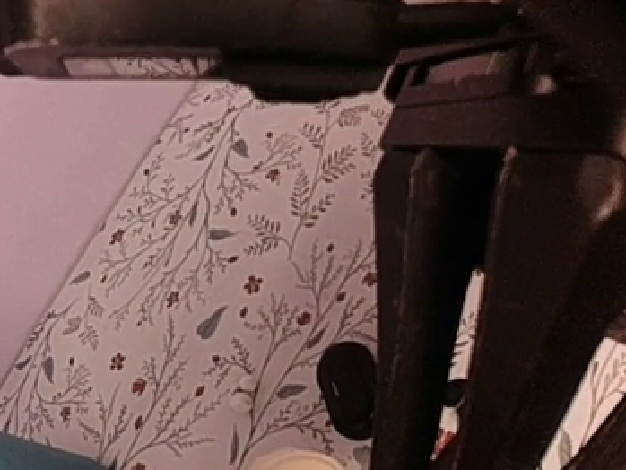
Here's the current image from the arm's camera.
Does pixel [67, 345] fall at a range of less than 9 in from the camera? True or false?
false
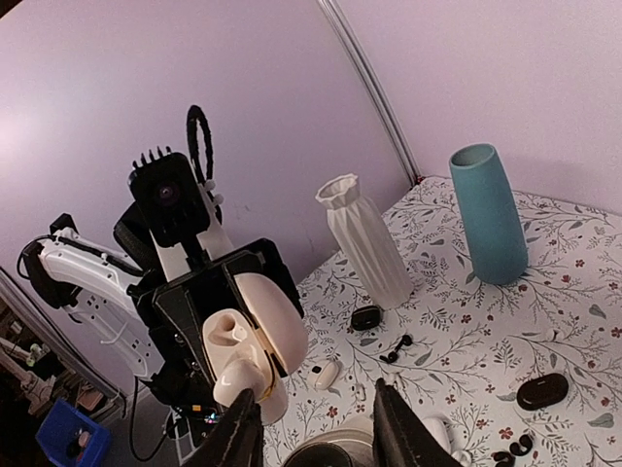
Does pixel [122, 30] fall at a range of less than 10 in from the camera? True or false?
false
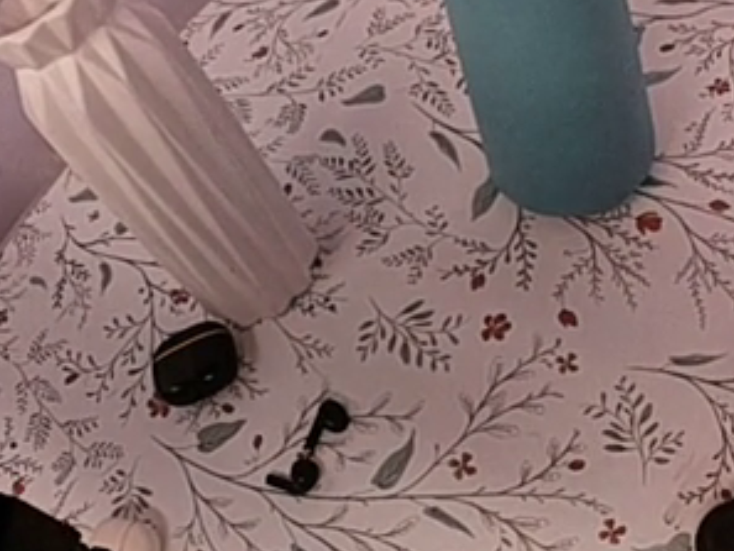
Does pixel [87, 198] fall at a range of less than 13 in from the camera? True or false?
false
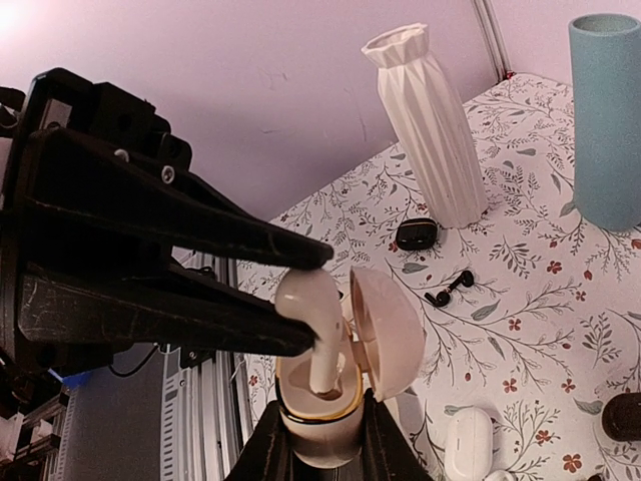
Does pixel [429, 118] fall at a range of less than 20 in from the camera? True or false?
true
